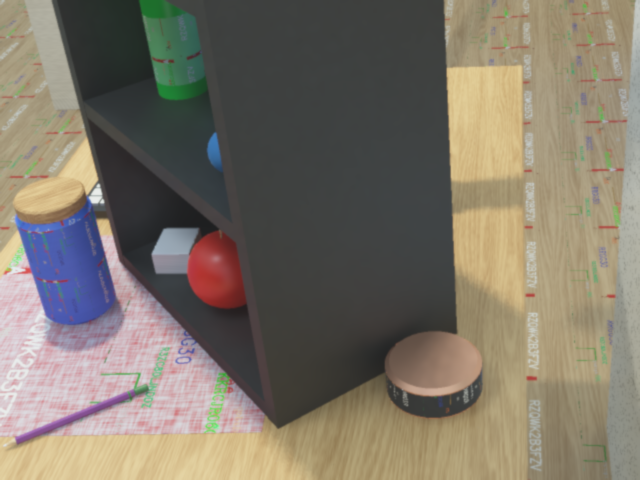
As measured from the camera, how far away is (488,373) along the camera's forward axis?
0.911m

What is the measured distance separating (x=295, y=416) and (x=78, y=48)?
0.414 m

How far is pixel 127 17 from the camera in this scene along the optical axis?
997 mm

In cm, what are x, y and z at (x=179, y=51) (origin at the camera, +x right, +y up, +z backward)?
(-13.4, 17.9, -96.0)

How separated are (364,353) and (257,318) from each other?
13.0 cm

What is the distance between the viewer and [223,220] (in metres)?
0.797

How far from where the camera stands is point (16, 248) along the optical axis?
1179mm

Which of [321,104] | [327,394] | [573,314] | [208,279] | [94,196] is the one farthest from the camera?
[573,314]

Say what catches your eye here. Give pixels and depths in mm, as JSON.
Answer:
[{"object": "can", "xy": [434, 375], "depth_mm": 864}, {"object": "block", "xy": [175, 250], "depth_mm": 1057}]

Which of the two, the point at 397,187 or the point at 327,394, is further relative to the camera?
the point at 327,394

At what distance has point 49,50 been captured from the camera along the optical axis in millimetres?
3124

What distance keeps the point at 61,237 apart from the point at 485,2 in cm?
292.3

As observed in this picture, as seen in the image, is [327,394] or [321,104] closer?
[321,104]

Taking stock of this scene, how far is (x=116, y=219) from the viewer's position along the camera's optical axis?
1086 millimetres

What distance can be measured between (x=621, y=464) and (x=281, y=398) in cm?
88.8

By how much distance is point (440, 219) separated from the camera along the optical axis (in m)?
0.883

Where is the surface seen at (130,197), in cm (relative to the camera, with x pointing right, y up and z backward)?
(-20.4, 4.6, -108.4)

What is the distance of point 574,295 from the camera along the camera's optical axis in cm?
215.5
